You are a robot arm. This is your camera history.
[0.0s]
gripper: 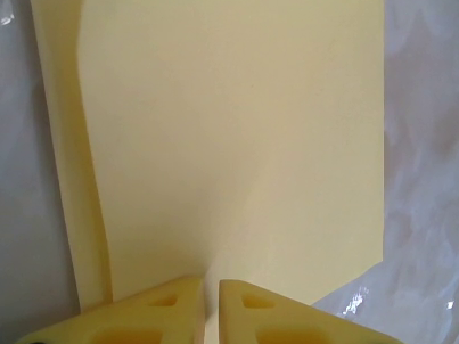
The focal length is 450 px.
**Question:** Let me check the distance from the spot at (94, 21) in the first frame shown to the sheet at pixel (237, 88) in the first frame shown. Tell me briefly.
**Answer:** 33 mm or so.

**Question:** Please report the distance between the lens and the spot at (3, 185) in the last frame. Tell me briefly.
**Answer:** Roughly 67 mm from the viewpoint.

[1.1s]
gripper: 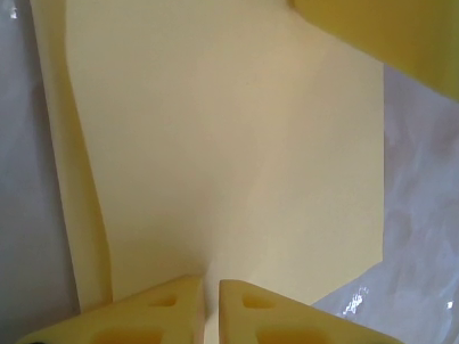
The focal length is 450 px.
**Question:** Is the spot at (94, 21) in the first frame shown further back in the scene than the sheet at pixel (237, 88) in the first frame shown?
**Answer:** No.

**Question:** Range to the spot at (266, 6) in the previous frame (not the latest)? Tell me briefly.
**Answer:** 93 mm or so.

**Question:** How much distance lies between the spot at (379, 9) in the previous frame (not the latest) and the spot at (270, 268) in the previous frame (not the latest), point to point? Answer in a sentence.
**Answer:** It's about 73 mm.

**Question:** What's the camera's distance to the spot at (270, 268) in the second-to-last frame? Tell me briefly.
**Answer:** Roughly 110 mm from the viewpoint.

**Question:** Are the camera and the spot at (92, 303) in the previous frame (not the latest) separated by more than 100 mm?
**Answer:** No.

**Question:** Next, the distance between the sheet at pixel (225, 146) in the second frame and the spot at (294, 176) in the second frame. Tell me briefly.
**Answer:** Best guess: 23 mm.

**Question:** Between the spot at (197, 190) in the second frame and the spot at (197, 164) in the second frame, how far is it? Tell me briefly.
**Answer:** Close to 5 mm.

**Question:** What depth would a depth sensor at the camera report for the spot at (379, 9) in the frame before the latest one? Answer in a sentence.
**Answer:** The depth is 119 mm.

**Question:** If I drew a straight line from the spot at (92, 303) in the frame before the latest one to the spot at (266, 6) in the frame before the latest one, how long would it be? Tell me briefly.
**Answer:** Just about 68 mm.

